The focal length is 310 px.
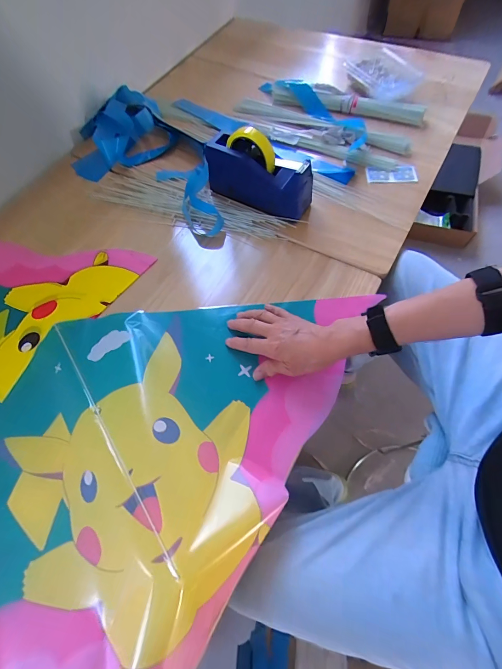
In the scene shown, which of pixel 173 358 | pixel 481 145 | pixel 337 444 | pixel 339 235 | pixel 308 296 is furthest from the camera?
pixel 481 145

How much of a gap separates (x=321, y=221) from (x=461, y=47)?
177.3 cm

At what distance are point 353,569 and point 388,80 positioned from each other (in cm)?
92.9

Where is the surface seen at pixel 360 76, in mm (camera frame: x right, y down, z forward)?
(256, -605, 736)

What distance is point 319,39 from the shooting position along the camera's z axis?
951 millimetres

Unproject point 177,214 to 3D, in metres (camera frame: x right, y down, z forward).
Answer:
(-0.146, -0.240, 0.629)

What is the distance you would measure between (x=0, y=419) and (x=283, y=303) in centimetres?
46.4

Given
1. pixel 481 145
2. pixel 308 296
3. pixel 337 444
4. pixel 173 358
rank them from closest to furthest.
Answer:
1. pixel 173 358
2. pixel 308 296
3. pixel 337 444
4. pixel 481 145

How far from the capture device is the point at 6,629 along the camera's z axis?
343mm

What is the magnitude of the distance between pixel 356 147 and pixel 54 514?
82.8 centimetres

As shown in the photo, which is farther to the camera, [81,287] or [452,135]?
[452,135]

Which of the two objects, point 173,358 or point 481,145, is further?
point 481,145

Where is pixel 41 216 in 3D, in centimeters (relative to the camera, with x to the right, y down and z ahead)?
(-47.2, -26.6, 71.0)

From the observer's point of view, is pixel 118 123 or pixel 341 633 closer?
pixel 341 633

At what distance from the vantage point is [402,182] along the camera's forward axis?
63.4cm

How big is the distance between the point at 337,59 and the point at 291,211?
0.569 meters

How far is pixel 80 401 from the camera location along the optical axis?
0.445m

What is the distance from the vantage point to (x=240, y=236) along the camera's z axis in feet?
1.968

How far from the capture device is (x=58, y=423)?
445 millimetres

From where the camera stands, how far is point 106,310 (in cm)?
54.1

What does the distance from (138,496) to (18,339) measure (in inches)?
13.99

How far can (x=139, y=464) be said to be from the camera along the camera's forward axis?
384 millimetres

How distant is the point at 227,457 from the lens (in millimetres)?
413
